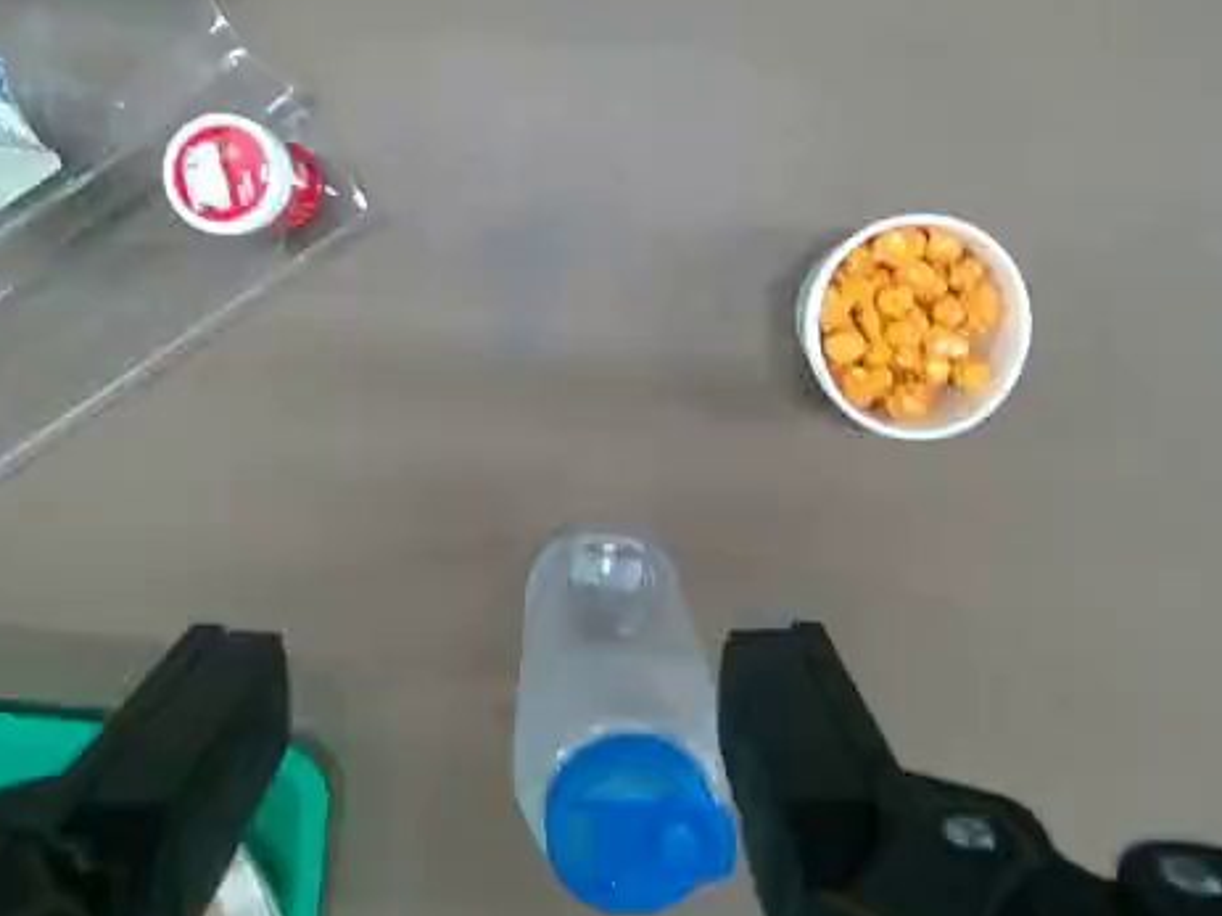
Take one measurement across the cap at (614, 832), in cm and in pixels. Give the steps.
Real size ≈ 6.2 cm
Edges: (554, 865), (708, 783)
Size in the image = sqrt((708 - 554)^2 + (865 - 783)^2) = 174 px
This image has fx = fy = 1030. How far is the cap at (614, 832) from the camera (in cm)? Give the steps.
Depth = focal length * real size / size in the image = 1030 * 6.2 / 174 = 36.7 cm
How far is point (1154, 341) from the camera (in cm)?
59.7
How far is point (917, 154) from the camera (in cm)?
58.4
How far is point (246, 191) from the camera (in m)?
0.47
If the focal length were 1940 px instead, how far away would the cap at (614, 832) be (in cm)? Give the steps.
Depth = focal length * real size / size in the image = 1940 * 6.2 / 174 = 69.1 cm
